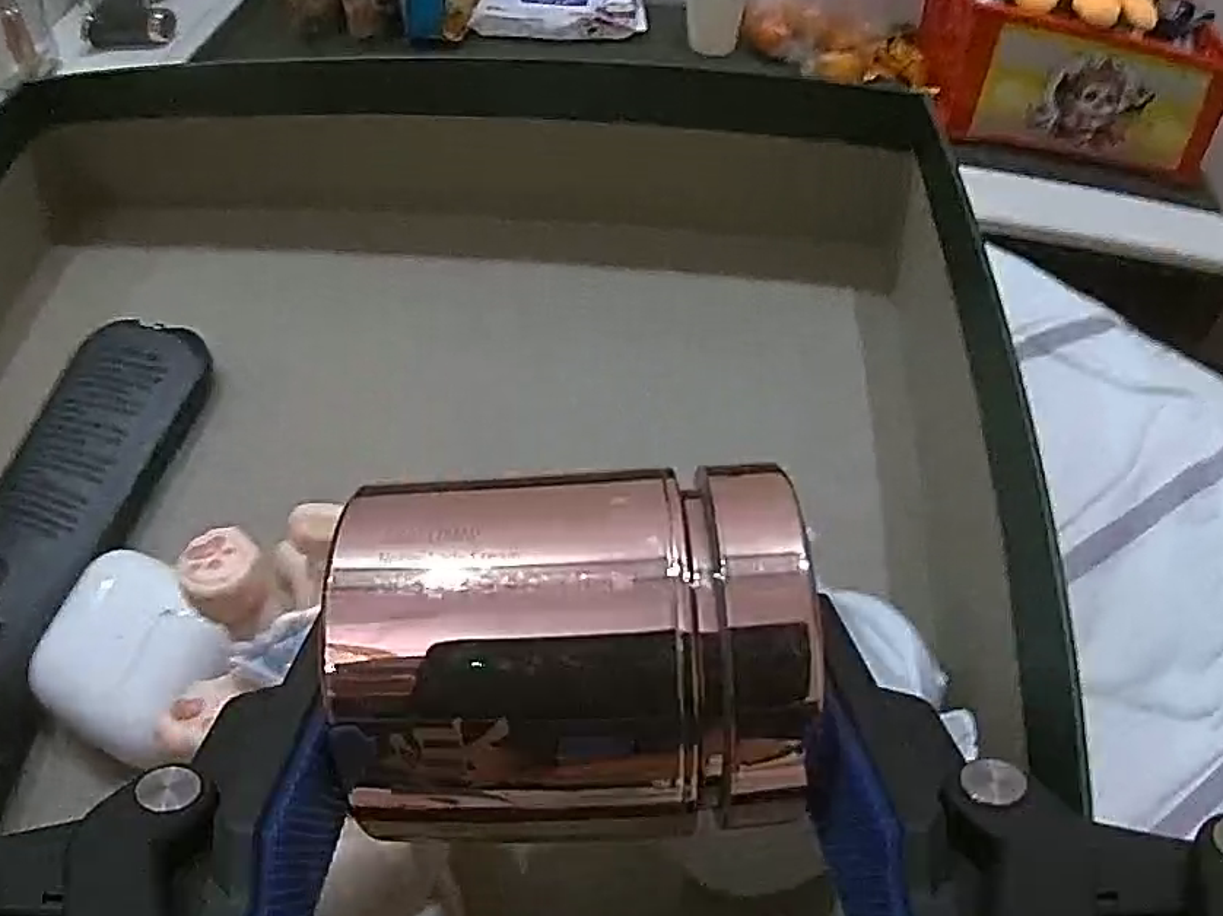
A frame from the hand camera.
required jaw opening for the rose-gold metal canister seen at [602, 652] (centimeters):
5.3
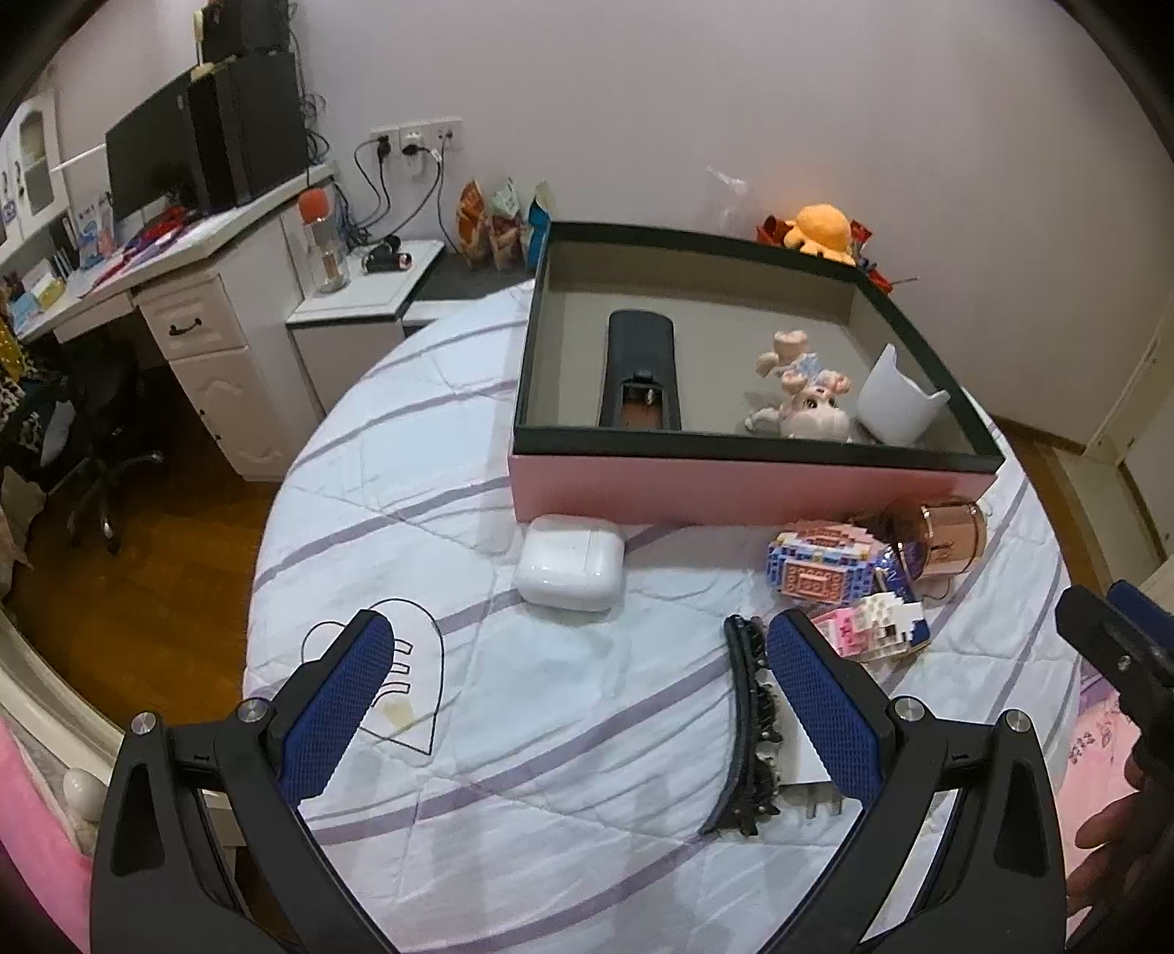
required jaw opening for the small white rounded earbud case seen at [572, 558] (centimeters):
4.2
